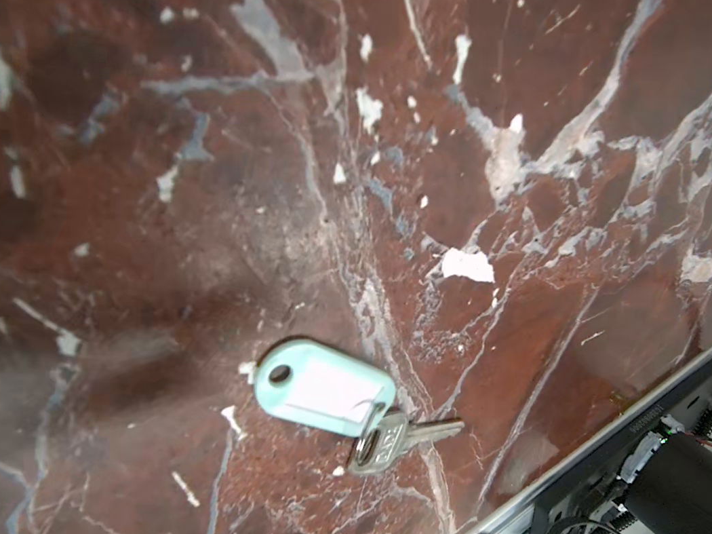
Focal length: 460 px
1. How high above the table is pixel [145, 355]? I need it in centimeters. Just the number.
0.0
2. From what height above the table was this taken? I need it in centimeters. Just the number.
9.6
